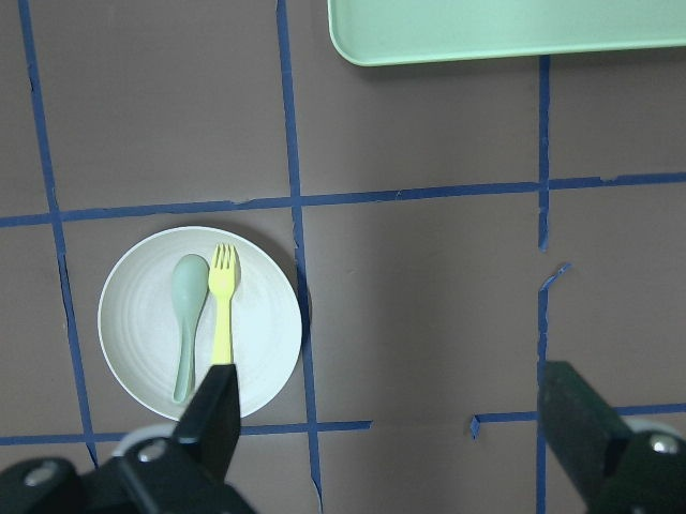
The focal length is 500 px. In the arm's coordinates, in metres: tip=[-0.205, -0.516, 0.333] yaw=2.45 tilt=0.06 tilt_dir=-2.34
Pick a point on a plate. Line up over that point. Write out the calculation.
Plate: at (136, 320)
Spot straight below the gripper: (370, 243)
Offset right in the picture: about -0.234 m
Offset up in the picture: about -0.075 m
Picture right, in the arm's axes = (cos(yaw), sin(yaw)) = (cos(2.45), sin(2.45)) = (-0.770, 0.638)
Picture up, in the arm's axes = (-sin(yaw), cos(yaw)) = (-0.638, -0.770)
Move = offset right * picture right + offset up * picture up = -0.234 * (-0.770, 0.638) + (-0.075) * (-0.638, -0.770) = (0.228, -0.092) m
Target = tip + move = (-0.205, -0.516) + (0.228, -0.092) = (0.023, -0.608) m
Distance to move = sqrt(0.228^2 + (-0.092)^2) = 0.246 m
Lined up before the move (within 0.02 m)? 0.246 >= 0.02, so no
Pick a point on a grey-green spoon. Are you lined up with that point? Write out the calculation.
Grey-green spoon: at (191, 270)
Spot straight below the gripper: (370, 243)
Offset right in the picture: about -0.174 m
Offset up in the picture: about -0.023 m
Picture right, in the arm's axes = (cos(yaw), sin(yaw)) = (cos(2.45), sin(2.45)) = (-0.770, 0.638)
Picture up, in the arm's axes = (-sin(yaw), cos(yaw)) = (-0.638, -0.770)
Move = offset right * picture right + offset up * picture up = -0.174 * (-0.770, 0.638) + (-0.023) * (-0.638, -0.770) = (0.149, -0.093) m
Target = tip + move = (-0.205, -0.516) + (0.149, -0.093) = (-0.056, -0.609) m
Distance to move = sqrt(0.149^2 + (-0.093)^2) = 0.176 m
Lined up (within 0.02 m)? 0.176 >= 0.02, so no
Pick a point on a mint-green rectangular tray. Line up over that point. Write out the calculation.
Mint-green rectangular tray: at (375, 32)
Spot straight below the gripper: (370, 243)
Offset right in the picture: about 0.007 m
Offset up in the picture: about 0.193 m
Picture right, in the arm's axes = (cos(yaw), sin(yaw)) = (cos(2.45), sin(2.45)) = (-0.770, 0.638)
Picture up, in the arm's axes = (-sin(yaw), cos(yaw)) = (-0.638, -0.770)
Move = offset right * picture right + offset up * picture up = 0.007 * (-0.770, 0.638) + 0.193 * (-0.638, -0.770) = (-0.129, -0.144) m
Target = tip + move = (-0.205, -0.516) + (-0.129, -0.144) = (-0.334, -0.660) m
Distance to move = sqrt((-0.129)^2 + (-0.144)^2) = 0.193 m
Lined up before the move (within 0.02 m)? 0.193 >= 0.02, so no
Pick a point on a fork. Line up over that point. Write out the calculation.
Fork: at (222, 281)
Spot straight below the gripper: (370, 243)
Offset right in the picture: about -0.142 m
Offset up in the picture: about -0.033 m
Picture right, in the arm's axes = (cos(yaw), sin(yaw)) = (cos(2.45), sin(2.45)) = (-0.770, 0.638)
Picture up, in the arm's axes = (-sin(yaw), cos(yaw)) = (-0.638, -0.770)
Move = offset right * picture right + offset up * picture up = -0.142 * (-0.770, 0.638) + (-0.033) * (-0.638, -0.770) = (0.130, -0.065) m
Target = tip + move = (-0.205, -0.516) + (0.130, -0.065) = (-0.075, -0.581) m
Distance to move = sqrt(0.130^2 + (-0.065)^2) = 0.145 m
Lined up before the move (within 0.02 m)? 0.145 >= 0.02, so no
